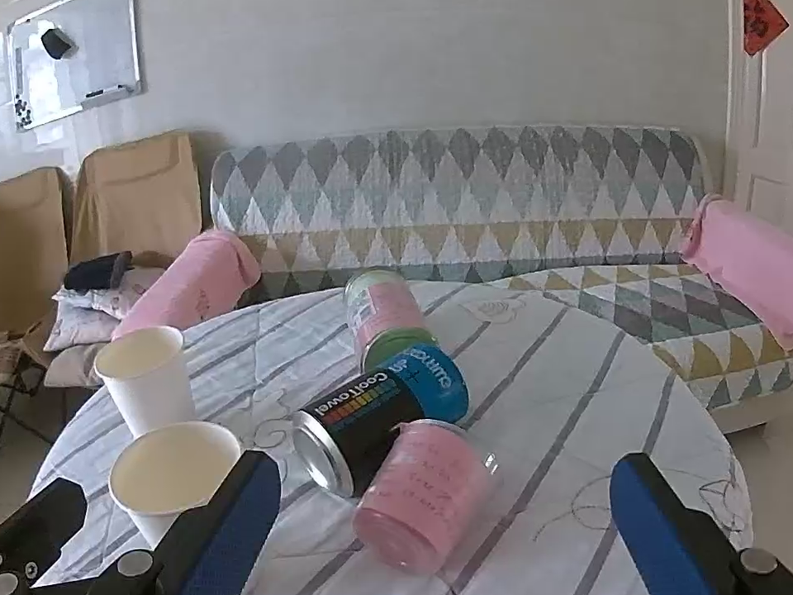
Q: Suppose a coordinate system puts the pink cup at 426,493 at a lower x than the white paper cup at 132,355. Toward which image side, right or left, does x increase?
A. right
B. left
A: B
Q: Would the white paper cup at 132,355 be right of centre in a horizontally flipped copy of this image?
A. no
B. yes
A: B
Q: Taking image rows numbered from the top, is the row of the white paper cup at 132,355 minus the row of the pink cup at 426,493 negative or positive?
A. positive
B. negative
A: B
